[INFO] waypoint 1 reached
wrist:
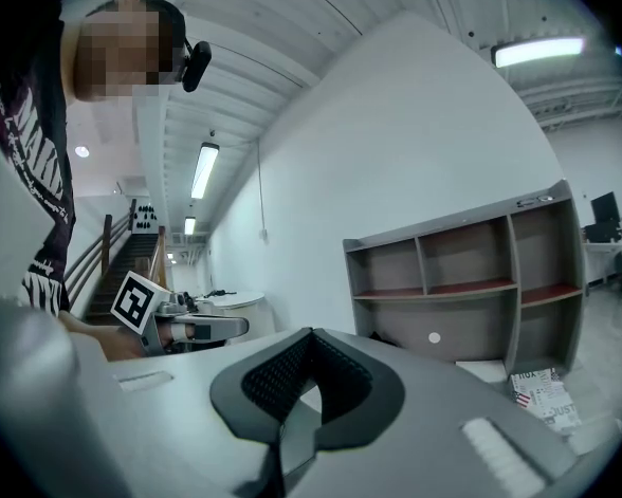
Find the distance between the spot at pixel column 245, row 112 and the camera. 1.36 m
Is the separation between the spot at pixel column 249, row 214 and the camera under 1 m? nope
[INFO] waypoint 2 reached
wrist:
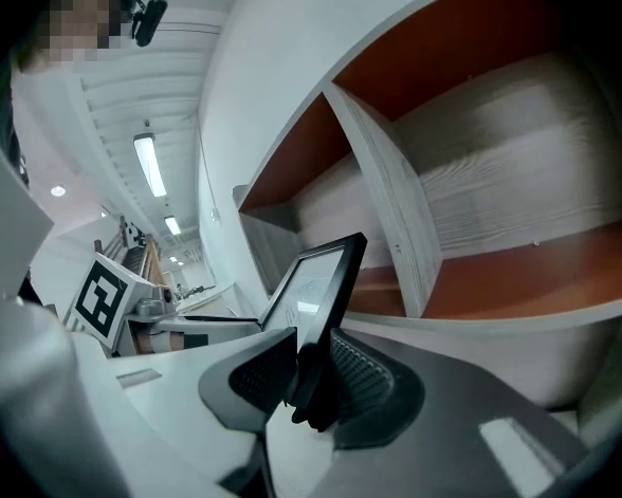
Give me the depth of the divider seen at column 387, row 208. 0.10 m
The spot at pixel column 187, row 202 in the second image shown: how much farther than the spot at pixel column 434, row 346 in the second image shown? 2.75 m
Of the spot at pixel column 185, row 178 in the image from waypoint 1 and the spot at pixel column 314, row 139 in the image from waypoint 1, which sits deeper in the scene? the spot at pixel column 185, row 178 in the image from waypoint 1
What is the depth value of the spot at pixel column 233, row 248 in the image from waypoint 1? 2.38 m
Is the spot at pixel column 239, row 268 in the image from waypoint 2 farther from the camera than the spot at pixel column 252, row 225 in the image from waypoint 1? nope
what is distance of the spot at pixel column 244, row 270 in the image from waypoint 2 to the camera 1.01 m
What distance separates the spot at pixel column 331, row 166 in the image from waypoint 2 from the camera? 0.28 m
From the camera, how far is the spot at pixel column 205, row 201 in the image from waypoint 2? 1.58 m
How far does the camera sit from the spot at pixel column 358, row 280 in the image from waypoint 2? 0.24 m
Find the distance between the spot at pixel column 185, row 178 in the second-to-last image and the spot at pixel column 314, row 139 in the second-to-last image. 2.34 m
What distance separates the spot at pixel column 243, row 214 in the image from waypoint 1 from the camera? 2.01 m
